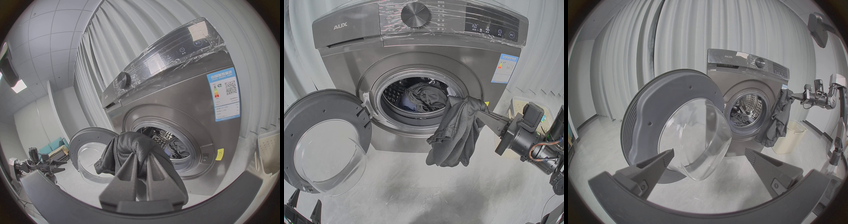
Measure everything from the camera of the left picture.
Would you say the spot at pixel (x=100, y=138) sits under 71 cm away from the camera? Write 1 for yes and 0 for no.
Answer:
1
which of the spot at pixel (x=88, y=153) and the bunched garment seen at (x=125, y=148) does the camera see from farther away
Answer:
the spot at pixel (x=88, y=153)
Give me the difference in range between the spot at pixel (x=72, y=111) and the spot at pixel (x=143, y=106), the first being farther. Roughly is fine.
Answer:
277 cm
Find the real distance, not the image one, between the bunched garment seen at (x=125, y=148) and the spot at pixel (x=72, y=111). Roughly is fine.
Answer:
452 cm
